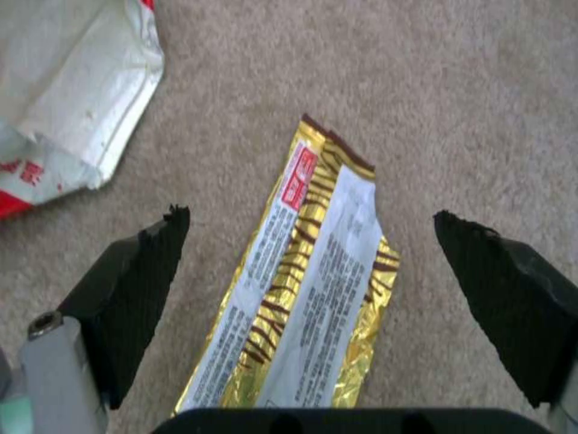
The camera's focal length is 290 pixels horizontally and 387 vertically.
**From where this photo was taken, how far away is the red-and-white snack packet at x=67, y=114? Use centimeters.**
13.6

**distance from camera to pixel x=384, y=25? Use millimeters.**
219

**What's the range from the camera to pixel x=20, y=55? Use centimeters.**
11.0

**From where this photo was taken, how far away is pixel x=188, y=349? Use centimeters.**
13.7

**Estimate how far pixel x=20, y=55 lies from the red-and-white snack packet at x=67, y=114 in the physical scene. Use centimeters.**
2.8

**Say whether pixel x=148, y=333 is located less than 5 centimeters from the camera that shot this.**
Nope

